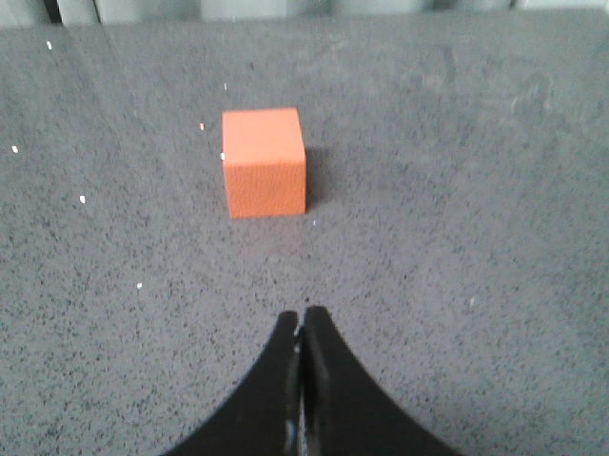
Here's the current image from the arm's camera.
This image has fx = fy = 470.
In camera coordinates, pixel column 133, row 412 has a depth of 0.28 metres.
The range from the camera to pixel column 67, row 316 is 0.32 metres.
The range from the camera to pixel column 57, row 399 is 0.28 metres.
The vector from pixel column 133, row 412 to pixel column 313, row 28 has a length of 0.47 metres.
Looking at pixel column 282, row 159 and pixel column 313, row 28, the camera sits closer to pixel column 282, row 159.
